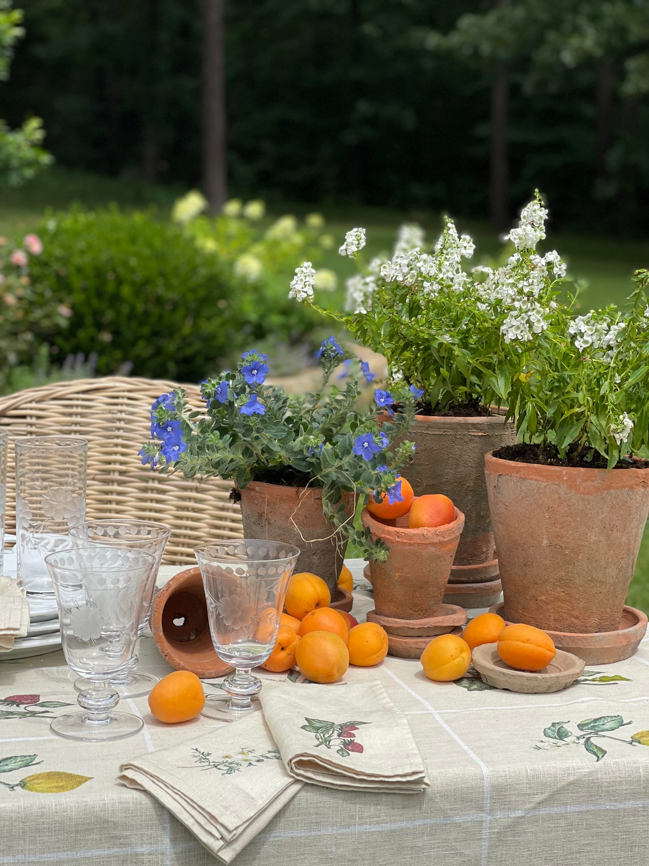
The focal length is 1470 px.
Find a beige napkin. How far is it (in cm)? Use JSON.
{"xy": [219, 783], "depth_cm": 112.5}
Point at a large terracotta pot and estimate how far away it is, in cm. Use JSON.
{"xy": [460, 481], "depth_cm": 154.3}
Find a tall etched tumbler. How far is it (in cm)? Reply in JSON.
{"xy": [47, 501], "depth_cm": 144.8}
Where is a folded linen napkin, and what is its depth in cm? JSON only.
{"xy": [342, 736], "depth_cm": 119.2}
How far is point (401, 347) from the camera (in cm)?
154.8
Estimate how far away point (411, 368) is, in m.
1.570
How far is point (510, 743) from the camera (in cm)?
121.2
